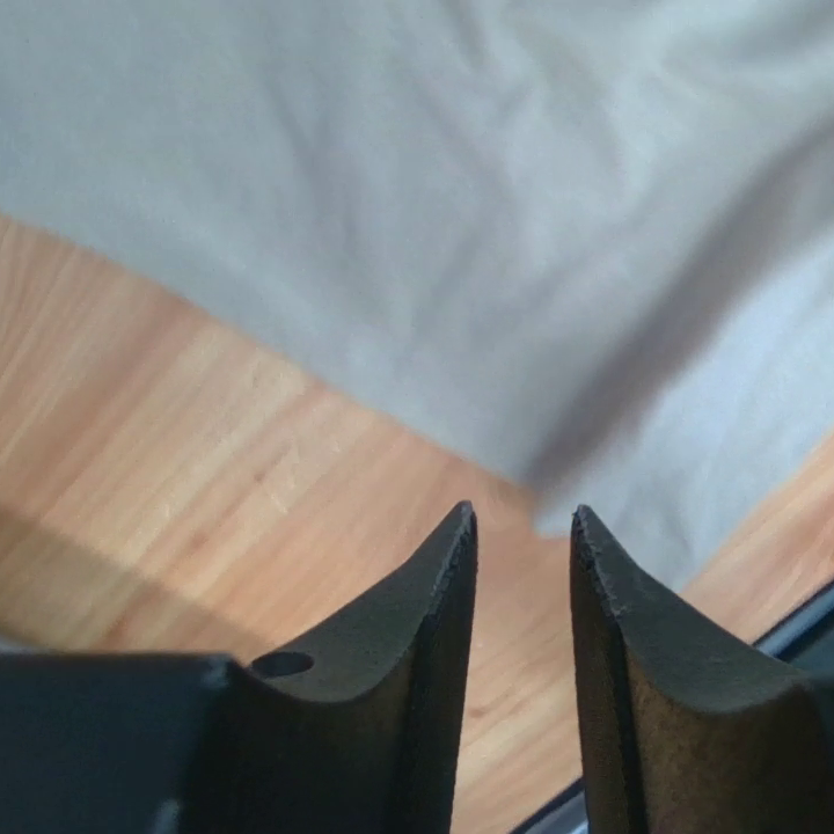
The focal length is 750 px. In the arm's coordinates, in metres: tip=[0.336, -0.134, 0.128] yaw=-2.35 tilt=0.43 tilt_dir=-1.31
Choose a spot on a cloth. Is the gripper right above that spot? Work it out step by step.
Cloth: pixel (600, 224)
Going straight down, the gripper lands at: (442, 298)
Error right in the picture ≈ 0.055 m
Error up in the picture ≈ 0.024 m
Picture right, in the arm's axes = (cos(yaw), sin(yaw)) = (cos(-2.35), sin(-2.35)) = (-0.703, -0.711)
Picture up, in the arm's axes = (-sin(yaw), cos(yaw)) = (0.711, -0.703)
Move = error right * picture right + error up * picture up = 0.055 * (-0.703, -0.711) + 0.024 * (0.711, -0.703) = (-0.022, -0.056) m
New position = tip + move = (0.336, -0.134) + (-0.022, -0.056) = (0.314, -0.190) m
Distance to move = sqrt((-0.022)^2 + (-0.056)^2) = 0.060 m
Lined up (within 0.02 m)? 0.060 >= 0.02, so no
